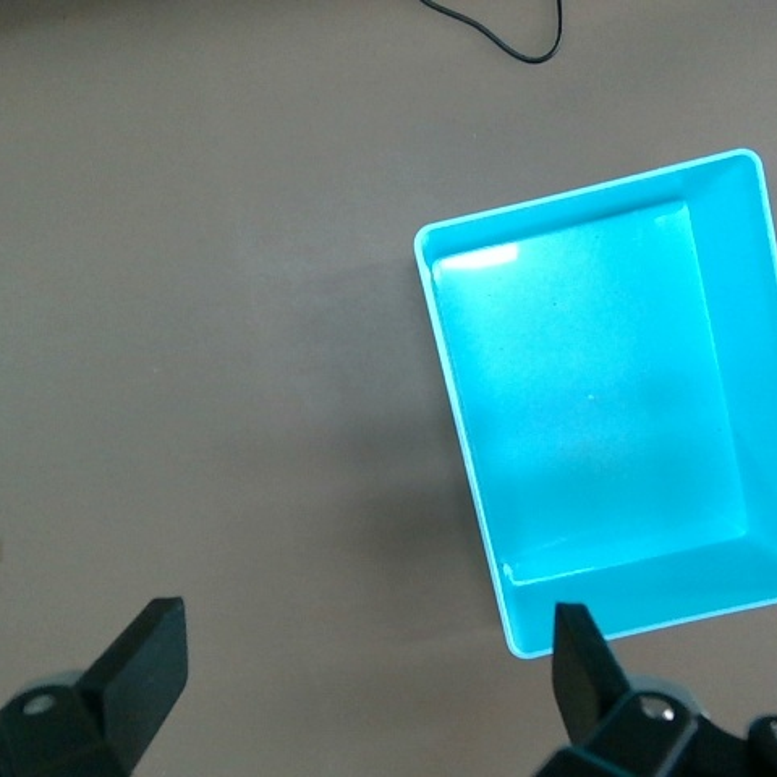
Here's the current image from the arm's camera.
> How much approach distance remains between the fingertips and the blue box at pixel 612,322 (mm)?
About 373 mm, forward only.
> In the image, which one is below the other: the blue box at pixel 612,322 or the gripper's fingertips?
The gripper's fingertips appear below the blue box at pixel 612,322 in the image.
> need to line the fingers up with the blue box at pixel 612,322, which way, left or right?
Right for the blue box at pixel 612,322.
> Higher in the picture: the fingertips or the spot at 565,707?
The fingertips are higher in the picture.
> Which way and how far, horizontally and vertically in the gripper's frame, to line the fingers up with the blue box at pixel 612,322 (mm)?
You'd move 179 mm to the right and 74 mm up.
